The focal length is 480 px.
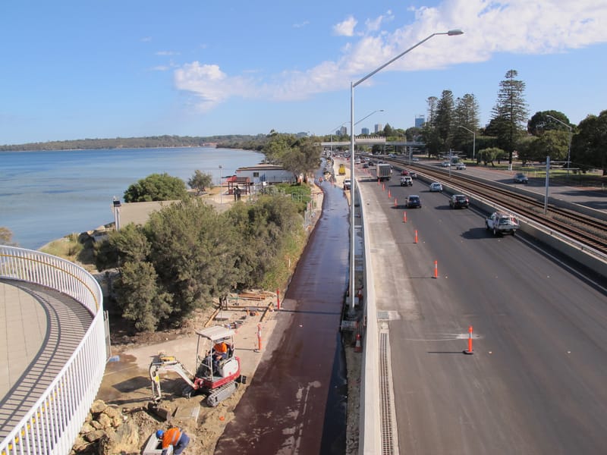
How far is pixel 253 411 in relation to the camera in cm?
1369

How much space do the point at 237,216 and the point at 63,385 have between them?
64.7 ft

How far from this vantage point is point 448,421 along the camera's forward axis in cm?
1066

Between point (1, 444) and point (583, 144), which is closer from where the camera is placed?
point (1, 444)

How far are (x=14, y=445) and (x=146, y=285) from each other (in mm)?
11695

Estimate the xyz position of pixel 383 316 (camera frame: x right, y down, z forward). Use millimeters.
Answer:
(2866, 3192, 17344)

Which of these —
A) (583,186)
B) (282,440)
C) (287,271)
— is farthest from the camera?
(583,186)

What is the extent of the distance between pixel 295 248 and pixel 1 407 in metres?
25.7

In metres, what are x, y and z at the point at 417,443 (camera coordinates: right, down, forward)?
(2.34, 4.43, 9.93)

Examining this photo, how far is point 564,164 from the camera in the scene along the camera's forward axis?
7638 cm

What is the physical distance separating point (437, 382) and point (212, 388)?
6.36 meters

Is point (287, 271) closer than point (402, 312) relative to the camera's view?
No

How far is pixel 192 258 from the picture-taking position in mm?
19375

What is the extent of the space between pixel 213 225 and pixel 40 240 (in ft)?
152

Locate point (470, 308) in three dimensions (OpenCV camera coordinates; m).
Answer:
(6.11, 2.95, 17.69)

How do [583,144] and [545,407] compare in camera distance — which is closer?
[545,407]

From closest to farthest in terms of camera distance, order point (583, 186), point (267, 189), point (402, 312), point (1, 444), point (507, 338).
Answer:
point (1, 444), point (507, 338), point (402, 312), point (267, 189), point (583, 186)

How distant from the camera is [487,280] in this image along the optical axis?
20797 millimetres

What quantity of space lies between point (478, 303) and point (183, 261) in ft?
37.5

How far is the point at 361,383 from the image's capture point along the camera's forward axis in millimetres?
12141

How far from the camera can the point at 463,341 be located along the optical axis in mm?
14836

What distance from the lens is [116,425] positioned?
11820 mm

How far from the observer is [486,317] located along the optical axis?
16.7m
